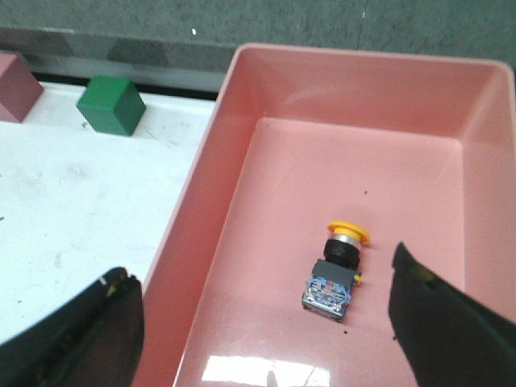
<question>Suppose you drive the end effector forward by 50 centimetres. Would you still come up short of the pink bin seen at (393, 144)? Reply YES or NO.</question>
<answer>NO</answer>
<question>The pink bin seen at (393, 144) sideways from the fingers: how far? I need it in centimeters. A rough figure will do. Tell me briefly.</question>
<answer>Just about 14 centimetres to the right.</answer>
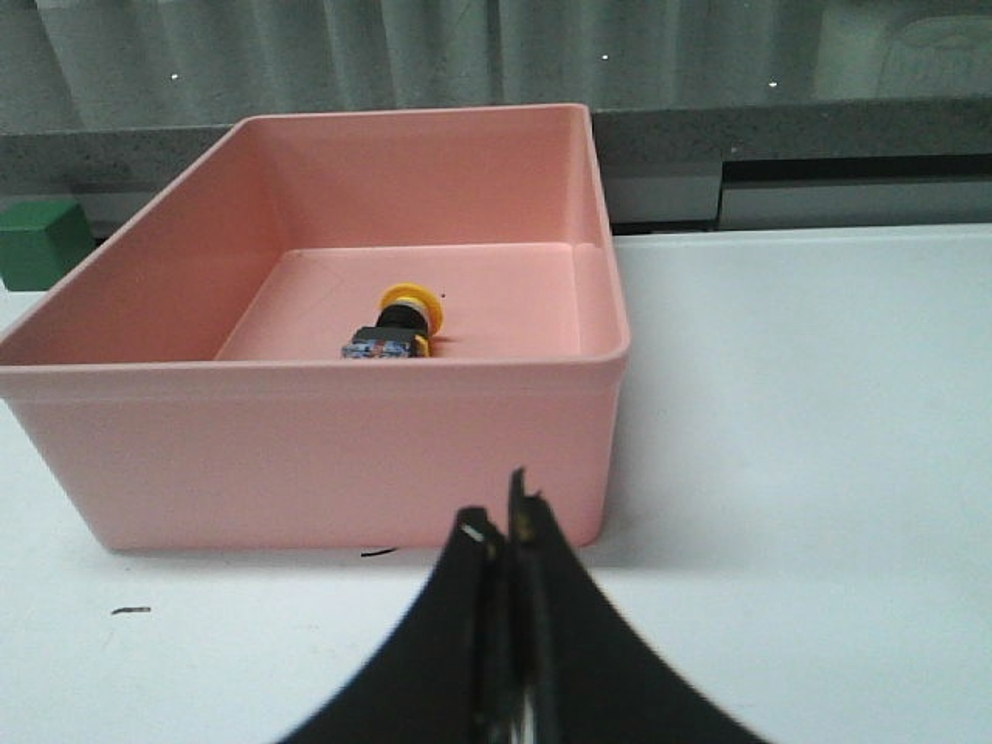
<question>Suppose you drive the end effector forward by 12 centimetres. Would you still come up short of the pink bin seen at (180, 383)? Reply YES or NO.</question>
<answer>YES</answer>
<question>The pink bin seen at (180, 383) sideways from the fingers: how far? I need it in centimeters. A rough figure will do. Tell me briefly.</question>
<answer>Just about 11 centimetres to the left.</answer>
